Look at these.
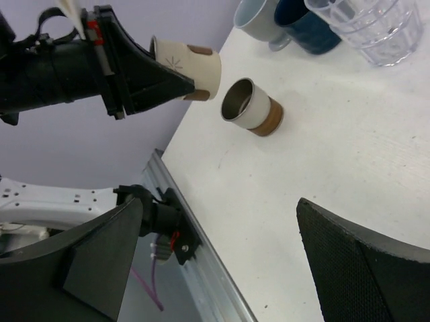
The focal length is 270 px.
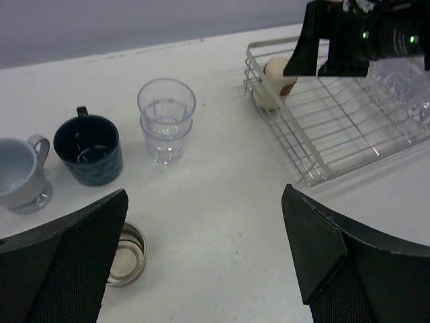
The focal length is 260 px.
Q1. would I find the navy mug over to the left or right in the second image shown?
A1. Left.

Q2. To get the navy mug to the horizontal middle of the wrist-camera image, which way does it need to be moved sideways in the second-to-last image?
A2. Left.

